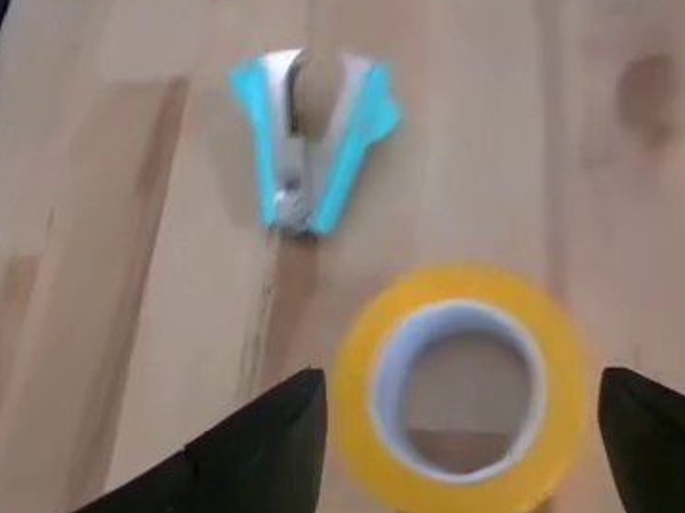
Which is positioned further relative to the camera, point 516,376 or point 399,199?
point 399,199

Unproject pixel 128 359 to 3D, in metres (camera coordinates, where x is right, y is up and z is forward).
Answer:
(-0.067, -0.033, 0.204)

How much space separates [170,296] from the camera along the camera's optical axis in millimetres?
208

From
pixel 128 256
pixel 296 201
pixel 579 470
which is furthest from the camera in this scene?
pixel 128 256

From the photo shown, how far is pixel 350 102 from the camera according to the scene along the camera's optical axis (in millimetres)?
189

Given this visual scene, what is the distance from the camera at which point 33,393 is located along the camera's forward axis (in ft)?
0.69

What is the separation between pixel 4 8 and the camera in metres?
0.28

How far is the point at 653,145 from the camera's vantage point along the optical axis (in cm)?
17.2

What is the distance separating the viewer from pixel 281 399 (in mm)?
92

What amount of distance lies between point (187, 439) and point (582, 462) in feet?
0.37

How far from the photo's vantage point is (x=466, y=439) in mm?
161

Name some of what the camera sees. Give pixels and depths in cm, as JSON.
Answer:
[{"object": "teal staple remover", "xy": [344, 157], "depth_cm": 19.0}]

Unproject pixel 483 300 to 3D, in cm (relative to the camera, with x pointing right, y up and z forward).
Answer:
(3.4, -1.1, 14.7)

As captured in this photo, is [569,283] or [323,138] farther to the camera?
[323,138]

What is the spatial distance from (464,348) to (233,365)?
0.233ft

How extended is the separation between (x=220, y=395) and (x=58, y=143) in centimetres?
12.4

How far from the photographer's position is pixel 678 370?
5.86 inches

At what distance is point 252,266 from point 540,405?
0.10 metres
